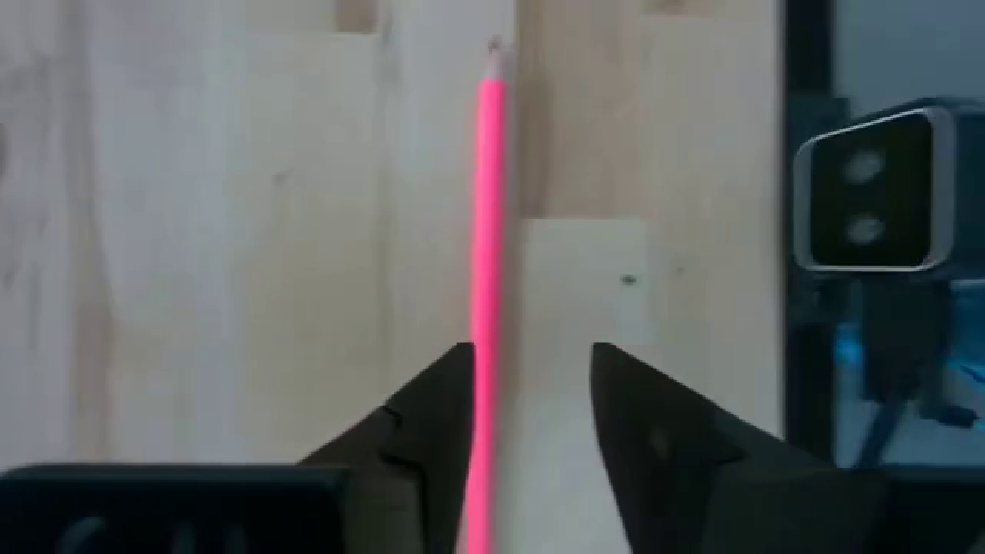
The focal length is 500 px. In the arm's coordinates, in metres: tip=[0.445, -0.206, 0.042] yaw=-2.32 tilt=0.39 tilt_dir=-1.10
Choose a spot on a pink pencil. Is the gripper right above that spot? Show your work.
Pink pencil: at (490, 140)
Spot straight below the gripper: (505, 344)
Gap right in the picture ≈ -0.005 m
Gap up in the picture ≈ 0.064 m
Picture right, in the arm's axes = (cos(yaw), sin(yaw)) = (cos(-2.32), sin(-2.32)) = (-0.681, -0.732)
Picture up, in the arm's axes = (-sin(yaw), cos(yaw)) = (0.732, -0.681)
Move = gap right · picture right + gap up · picture up = -0.005 · (-0.681, -0.732) + 0.064 · (0.732, -0.681) = (0.050, -0.040) m
Target = tip + move = (0.445, -0.206) + (0.050, -0.040) = (0.495, -0.246) m
Distance to move = √(0.050² + (-0.040)²) = 0.064 m
Lined up (within 0.02 m)? 0.064 ≥ 0.02, so no
